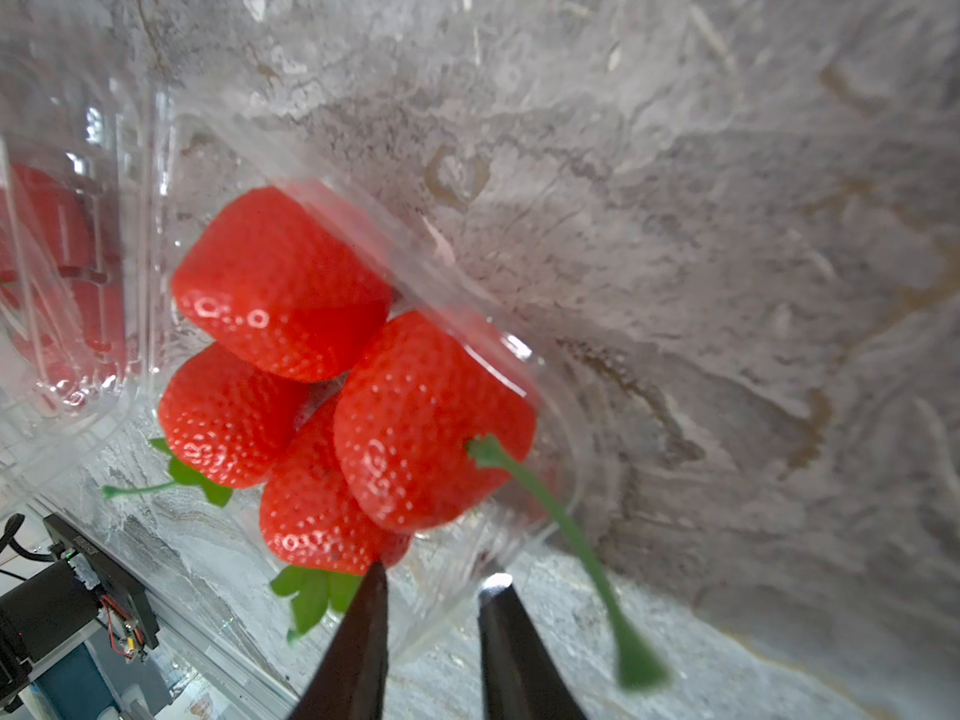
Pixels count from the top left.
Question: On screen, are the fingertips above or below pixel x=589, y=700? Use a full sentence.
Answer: In the image, the fingertips are above pixel x=589, y=700.

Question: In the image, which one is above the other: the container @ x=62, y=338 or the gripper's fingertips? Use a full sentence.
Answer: The container @ x=62, y=338 appears above the gripper's fingertips in the image.

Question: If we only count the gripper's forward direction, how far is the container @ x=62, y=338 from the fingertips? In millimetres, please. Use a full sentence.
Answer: Along where the gripper points, the separation between its tips and the container @ x=62, y=338 is 69 millimetres.

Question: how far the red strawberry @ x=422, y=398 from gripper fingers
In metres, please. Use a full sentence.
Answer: From the fingertips, the distance to the red strawberry @ x=422, y=398 comes to 0.046 metres.

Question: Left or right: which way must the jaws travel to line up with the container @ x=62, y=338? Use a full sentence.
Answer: The lateral correction needed for the container @ x=62, y=338 is to the left.

